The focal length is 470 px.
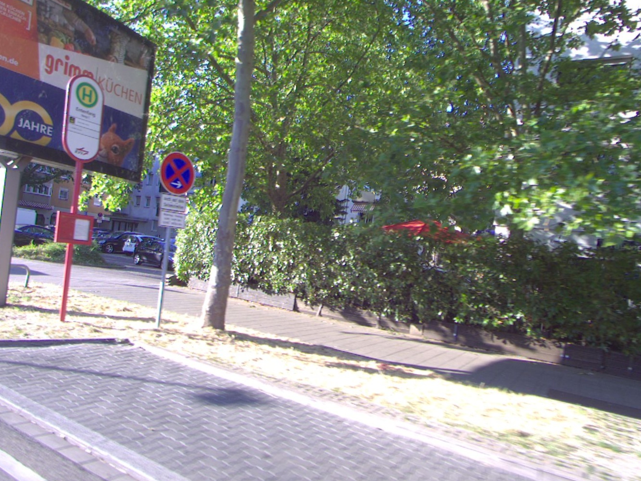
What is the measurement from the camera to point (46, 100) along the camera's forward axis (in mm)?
8494

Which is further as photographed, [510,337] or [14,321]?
[510,337]

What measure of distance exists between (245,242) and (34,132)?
6.22 meters

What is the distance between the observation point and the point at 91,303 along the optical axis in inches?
373

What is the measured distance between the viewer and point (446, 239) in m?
10.4

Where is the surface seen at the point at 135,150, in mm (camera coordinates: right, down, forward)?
(-3829, -1785, 9988)

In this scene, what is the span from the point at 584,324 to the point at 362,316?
15.9 ft

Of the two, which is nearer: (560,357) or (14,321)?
(14,321)

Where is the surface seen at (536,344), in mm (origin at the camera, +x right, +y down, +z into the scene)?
(4508, 2080, 9722)

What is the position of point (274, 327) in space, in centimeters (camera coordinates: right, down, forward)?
(-95, 174, 978)

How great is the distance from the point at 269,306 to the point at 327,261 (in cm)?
256

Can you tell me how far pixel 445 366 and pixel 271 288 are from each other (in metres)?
6.66

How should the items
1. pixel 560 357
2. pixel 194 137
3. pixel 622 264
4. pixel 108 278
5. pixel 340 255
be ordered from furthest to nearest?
1. pixel 108 278
2. pixel 340 255
3. pixel 194 137
4. pixel 560 357
5. pixel 622 264

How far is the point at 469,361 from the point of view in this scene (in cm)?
873

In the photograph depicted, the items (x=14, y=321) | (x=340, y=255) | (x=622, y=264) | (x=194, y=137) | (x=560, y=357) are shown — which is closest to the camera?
(x=14, y=321)

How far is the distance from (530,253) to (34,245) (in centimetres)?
1976

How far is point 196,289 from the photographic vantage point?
47.9ft

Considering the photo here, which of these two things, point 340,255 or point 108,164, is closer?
point 108,164

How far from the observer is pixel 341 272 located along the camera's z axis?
11449 millimetres

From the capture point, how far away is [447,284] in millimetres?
10454

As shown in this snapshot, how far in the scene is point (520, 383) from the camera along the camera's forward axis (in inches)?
291

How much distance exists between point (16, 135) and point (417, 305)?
27.5 feet

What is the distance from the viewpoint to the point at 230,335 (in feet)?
23.9
